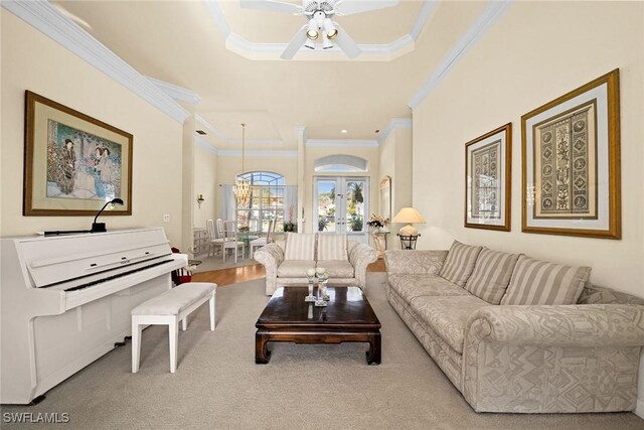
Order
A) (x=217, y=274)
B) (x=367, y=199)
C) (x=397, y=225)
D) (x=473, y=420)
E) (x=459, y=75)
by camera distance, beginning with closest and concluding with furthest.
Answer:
(x=473, y=420), (x=459, y=75), (x=217, y=274), (x=397, y=225), (x=367, y=199)

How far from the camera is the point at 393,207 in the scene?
257 inches

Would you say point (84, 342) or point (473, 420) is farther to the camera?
point (84, 342)

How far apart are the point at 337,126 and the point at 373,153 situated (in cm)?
184

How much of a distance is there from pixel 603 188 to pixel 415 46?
107 inches

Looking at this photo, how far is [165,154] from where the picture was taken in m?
4.18

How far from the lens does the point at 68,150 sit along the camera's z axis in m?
2.60

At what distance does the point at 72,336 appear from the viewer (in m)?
2.14

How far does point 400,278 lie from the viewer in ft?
10.6

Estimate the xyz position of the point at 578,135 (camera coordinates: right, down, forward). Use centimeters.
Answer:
(181, -56, 200)

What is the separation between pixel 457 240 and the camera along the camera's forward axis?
3.72 meters

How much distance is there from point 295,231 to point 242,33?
5.01 meters

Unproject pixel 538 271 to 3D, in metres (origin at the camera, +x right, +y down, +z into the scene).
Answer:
(1.54, 0.40, 2.01)

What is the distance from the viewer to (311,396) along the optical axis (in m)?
1.86

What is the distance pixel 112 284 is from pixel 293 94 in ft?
13.3

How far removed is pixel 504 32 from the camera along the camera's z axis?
276cm

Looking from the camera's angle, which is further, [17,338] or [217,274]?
[217,274]

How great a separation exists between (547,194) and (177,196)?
467cm

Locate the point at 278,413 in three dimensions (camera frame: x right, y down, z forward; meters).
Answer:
(-0.26, 1.19, 1.70)

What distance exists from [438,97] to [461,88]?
0.71 metres

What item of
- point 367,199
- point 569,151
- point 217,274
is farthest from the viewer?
point 367,199

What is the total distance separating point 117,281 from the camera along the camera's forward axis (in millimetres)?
2191
